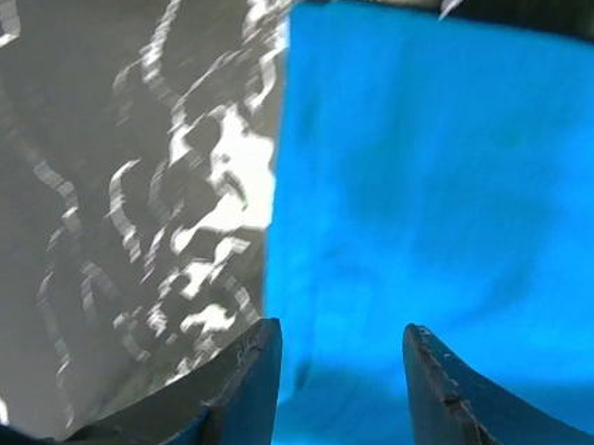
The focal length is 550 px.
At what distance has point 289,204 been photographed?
17.4cm

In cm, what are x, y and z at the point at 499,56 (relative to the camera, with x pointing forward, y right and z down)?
(13.2, 4.9, -4.0)

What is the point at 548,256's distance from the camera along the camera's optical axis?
0.15 m

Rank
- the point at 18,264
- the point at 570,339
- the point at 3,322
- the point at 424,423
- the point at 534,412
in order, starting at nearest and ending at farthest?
the point at 534,412
the point at 424,423
the point at 570,339
the point at 18,264
the point at 3,322

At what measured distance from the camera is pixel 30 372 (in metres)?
0.28

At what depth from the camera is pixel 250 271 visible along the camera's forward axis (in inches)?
7.64

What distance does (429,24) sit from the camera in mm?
135

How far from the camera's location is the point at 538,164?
0.458 feet

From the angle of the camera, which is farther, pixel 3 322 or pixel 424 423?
pixel 3 322

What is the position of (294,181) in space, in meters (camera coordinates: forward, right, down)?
(0.170, -0.001, -0.012)

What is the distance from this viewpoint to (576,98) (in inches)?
5.08

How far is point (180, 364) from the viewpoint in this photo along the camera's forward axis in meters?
0.23

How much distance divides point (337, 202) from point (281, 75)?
0.04m

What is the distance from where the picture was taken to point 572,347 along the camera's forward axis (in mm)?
158

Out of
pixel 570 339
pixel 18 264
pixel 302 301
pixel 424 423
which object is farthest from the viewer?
pixel 18 264

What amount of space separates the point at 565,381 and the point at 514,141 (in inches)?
3.19

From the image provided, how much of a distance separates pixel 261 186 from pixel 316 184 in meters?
0.02

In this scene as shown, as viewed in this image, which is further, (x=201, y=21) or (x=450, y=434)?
(x=201, y=21)

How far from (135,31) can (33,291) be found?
0.13m

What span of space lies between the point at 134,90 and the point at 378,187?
81 mm

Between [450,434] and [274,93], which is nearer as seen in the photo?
[450,434]

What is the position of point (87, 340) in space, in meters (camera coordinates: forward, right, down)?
(0.245, -0.091, 0.052)

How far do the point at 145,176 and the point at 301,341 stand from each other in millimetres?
78
